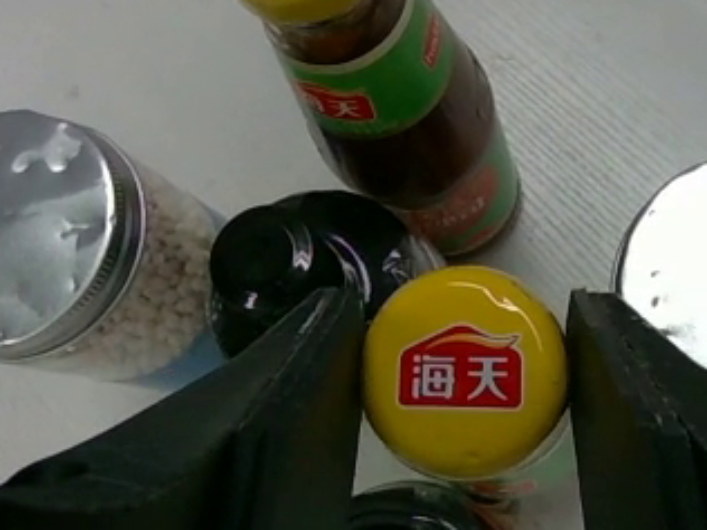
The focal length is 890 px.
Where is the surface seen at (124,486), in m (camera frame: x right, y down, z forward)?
(-0.017, 0.017, 0.071)

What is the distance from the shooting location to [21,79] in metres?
0.400

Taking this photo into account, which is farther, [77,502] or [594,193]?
[594,193]

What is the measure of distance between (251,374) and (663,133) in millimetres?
257

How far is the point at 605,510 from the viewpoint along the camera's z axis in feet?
0.383

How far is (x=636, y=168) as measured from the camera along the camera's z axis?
0.320 m

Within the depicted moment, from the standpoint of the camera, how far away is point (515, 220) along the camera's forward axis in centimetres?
32.9

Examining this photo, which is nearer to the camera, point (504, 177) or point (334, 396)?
point (334, 396)

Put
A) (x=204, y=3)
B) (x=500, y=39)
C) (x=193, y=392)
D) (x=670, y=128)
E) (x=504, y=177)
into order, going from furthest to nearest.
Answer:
(x=204, y=3)
(x=500, y=39)
(x=670, y=128)
(x=504, y=177)
(x=193, y=392)

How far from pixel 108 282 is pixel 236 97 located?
18.1cm

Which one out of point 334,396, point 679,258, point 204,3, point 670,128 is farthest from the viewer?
point 204,3

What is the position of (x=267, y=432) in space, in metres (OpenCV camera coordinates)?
(-0.008, 0.016, 0.091)

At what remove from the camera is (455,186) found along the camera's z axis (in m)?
0.252

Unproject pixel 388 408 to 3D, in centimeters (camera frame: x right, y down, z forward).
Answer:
(0.6, 2.1, 13.6)

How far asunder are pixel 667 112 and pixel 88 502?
0.996 feet

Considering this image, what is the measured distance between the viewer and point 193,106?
1.229 ft

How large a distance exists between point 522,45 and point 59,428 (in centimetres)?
23.3

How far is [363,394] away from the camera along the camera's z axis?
5.54 inches

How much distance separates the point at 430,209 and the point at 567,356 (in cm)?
12.7

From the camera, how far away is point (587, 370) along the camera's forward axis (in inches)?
4.84

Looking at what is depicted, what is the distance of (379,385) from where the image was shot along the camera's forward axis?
137 mm

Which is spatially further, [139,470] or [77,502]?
[139,470]

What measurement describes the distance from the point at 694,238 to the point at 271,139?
0.730 feet
